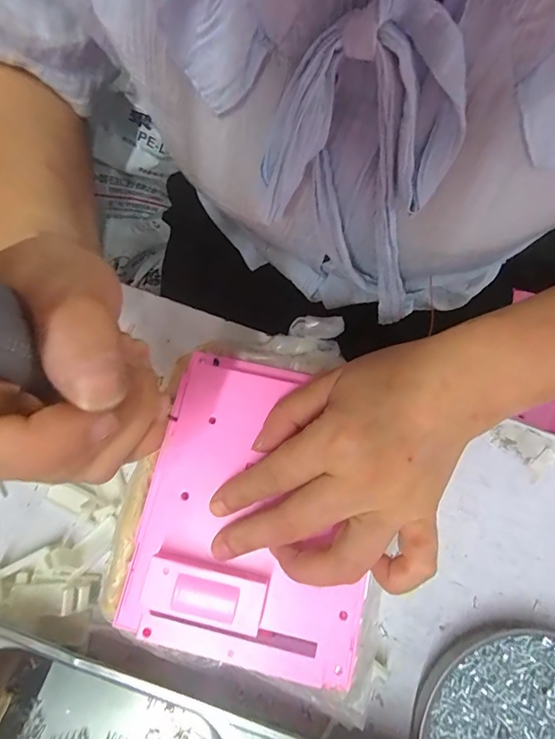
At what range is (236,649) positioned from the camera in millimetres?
216

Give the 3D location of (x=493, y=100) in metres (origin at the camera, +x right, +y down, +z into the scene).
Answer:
(0.091, -0.113, 0.176)

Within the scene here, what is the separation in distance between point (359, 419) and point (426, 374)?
4.2 centimetres

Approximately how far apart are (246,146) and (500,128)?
0.119 meters

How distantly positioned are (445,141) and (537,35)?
0.148 feet

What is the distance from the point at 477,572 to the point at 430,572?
0.106m

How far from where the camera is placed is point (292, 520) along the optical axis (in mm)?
197

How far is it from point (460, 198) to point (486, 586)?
24.1cm

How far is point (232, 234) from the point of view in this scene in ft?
1.237

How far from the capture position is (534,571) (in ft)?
0.900

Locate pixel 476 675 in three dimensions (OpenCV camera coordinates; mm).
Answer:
(117, 180, 246)

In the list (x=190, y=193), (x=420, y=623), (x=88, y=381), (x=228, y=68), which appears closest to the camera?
(x=88, y=381)

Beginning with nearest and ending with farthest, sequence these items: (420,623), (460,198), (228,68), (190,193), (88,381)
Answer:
1. (88,381)
2. (228,68)
3. (460,198)
4. (420,623)
5. (190,193)

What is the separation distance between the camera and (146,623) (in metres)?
0.218

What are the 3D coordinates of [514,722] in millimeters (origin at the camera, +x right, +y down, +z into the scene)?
(134, 200, 237)

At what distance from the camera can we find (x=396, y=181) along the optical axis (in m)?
0.199

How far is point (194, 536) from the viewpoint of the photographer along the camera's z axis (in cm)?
22.8

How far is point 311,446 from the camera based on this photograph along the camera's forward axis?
0.650 feet

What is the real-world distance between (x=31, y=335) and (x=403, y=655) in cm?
28.0

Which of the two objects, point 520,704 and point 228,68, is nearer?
point 228,68

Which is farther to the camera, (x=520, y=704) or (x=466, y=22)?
(x=520, y=704)

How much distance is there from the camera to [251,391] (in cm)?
25.1
